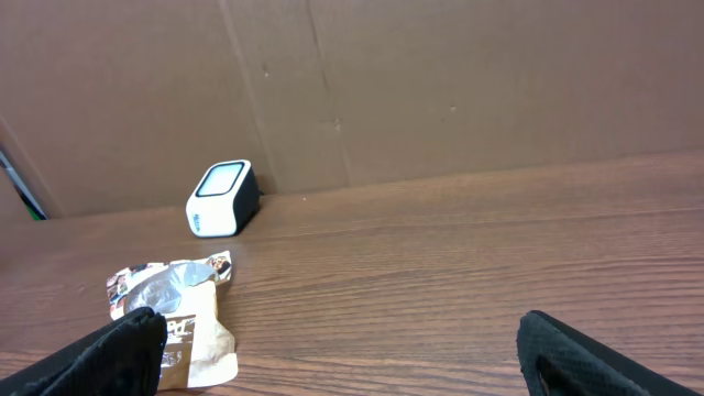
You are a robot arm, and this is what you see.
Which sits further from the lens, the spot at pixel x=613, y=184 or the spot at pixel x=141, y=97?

The spot at pixel x=141, y=97.

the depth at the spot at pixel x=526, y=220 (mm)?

Approx. 446 millimetres.

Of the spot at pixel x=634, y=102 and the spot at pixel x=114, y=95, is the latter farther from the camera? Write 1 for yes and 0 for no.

1

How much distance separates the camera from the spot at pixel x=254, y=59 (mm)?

Approx. 597 millimetres.

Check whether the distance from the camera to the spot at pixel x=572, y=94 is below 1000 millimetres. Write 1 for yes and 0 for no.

1

